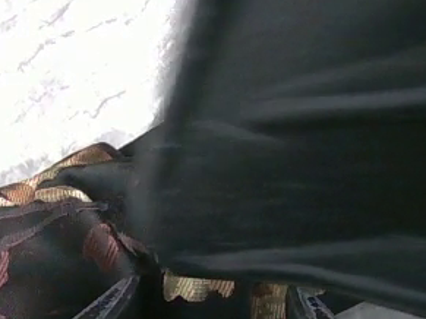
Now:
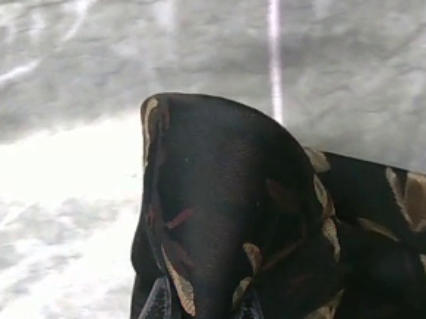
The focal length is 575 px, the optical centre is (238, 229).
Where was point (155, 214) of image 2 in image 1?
moved
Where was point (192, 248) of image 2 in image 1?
moved
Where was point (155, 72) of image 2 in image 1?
out of view
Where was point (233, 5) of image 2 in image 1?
out of view
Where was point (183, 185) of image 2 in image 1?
moved
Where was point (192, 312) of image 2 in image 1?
on the gripper
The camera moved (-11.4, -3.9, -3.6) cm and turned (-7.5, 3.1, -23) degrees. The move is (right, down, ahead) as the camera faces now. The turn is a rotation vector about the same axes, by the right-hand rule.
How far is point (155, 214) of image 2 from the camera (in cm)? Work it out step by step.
In image 1: it moved, so can't triangulate
Depth ≈ 12.6 cm
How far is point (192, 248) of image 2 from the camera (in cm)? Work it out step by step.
In image 1: it moved, so can't triangulate
Depth ≈ 11.8 cm
